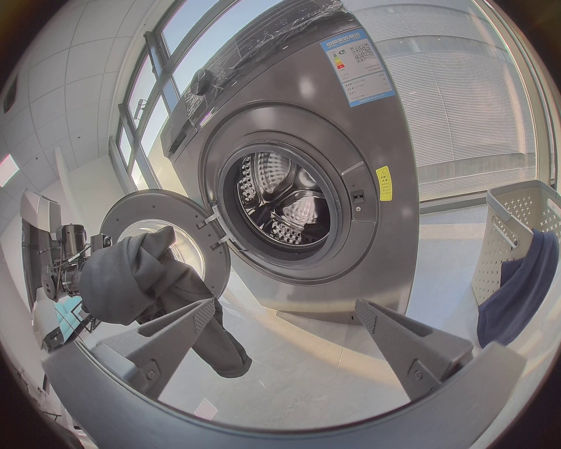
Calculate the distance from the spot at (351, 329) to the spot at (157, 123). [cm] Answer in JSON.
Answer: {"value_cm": 259.6}
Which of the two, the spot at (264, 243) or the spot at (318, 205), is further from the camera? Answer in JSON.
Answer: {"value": "spot at (318, 205)"}
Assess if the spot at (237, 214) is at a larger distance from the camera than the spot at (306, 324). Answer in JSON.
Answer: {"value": false}
